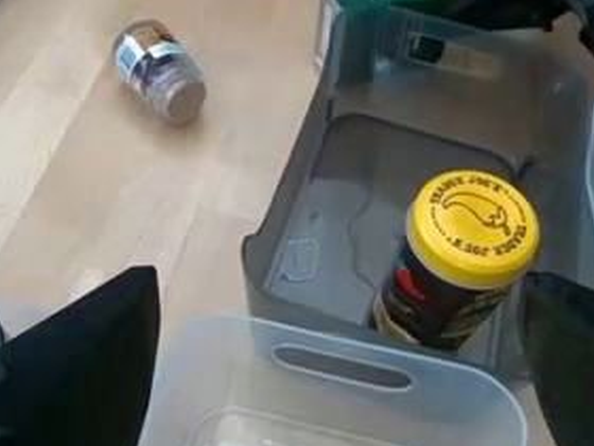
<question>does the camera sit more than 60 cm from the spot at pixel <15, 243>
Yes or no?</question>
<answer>no</answer>
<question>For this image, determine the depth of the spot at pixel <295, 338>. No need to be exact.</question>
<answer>28 cm</answer>
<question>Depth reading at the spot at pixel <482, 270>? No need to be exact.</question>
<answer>26 cm</answer>
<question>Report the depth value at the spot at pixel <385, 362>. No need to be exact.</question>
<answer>28 cm</answer>
